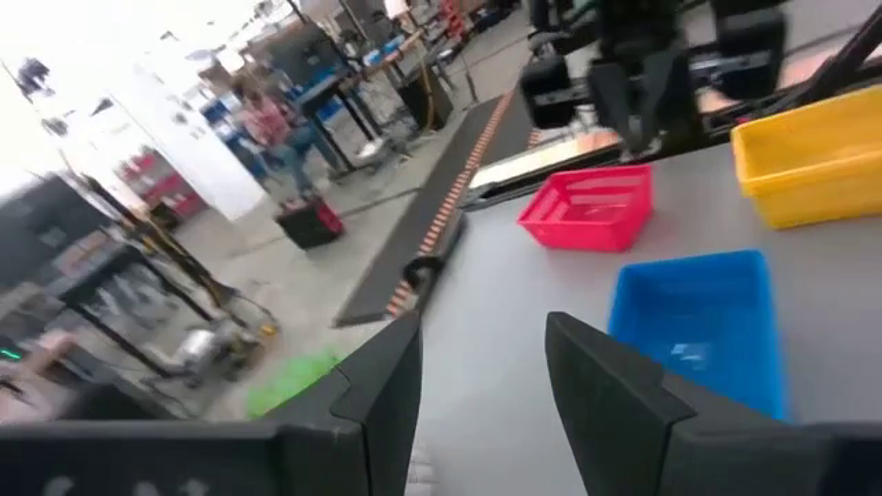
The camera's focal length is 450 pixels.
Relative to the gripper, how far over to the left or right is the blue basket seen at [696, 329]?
Looks like 0.216 metres right.
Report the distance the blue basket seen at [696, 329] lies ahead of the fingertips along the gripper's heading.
0.257 metres or so.
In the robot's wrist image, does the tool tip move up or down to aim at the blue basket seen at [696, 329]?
Shift down, then it points at the blue basket seen at [696, 329].
